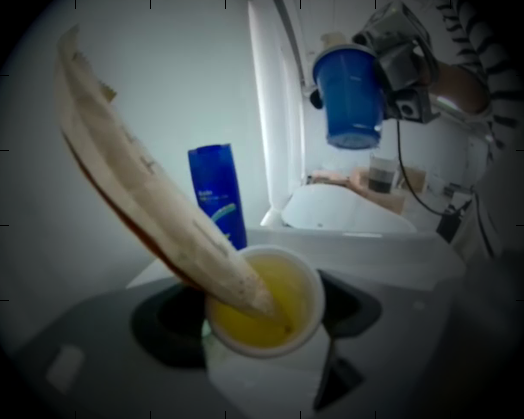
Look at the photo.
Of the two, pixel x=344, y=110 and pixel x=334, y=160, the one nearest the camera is pixel x=344, y=110.
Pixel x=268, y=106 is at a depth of 78 cm.
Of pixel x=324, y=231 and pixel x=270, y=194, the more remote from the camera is pixel x=270, y=194.
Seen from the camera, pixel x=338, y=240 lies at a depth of 21 cm.
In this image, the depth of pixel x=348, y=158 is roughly 312 cm.
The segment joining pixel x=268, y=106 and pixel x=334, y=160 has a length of 337 cm.
